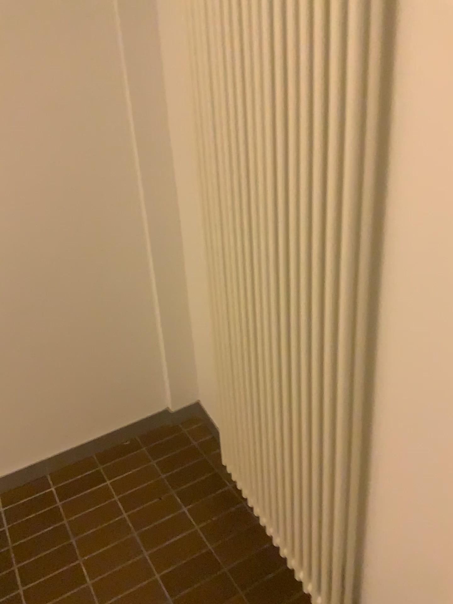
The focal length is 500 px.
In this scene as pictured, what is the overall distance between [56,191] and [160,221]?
1.44 ft

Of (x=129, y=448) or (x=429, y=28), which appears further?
(x=129, y=448)

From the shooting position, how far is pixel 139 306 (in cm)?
218

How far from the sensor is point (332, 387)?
3.53ft

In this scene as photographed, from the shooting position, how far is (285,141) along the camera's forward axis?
40.4 inches

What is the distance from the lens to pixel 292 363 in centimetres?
122

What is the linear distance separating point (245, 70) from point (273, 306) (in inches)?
21.5

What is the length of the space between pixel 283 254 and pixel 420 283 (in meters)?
0.34

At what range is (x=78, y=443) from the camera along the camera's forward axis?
7.39 ft

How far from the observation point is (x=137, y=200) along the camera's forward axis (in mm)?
2010

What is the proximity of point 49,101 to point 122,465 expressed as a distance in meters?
1.49

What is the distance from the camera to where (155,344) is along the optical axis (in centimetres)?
227

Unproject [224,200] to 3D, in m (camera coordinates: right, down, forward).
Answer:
(0.00, -0.26, 1.38)

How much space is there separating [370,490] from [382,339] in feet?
1.30

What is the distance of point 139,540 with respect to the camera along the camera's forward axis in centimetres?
184

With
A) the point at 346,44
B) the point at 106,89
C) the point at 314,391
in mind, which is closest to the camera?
the point at 346,44

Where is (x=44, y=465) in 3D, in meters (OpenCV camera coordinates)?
(-0.79, 0.74, 2.19)

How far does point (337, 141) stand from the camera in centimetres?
88

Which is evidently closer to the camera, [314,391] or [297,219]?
[297,219]

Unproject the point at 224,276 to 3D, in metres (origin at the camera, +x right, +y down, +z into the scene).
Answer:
(0.00, -0.06, 1.50)

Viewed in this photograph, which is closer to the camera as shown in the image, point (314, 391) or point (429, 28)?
point (429, 28)

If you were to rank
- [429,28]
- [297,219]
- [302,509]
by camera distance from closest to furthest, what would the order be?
1. [429,28]
2. [297,219]
3. [302,509]

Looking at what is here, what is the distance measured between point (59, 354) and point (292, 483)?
3.72 feet
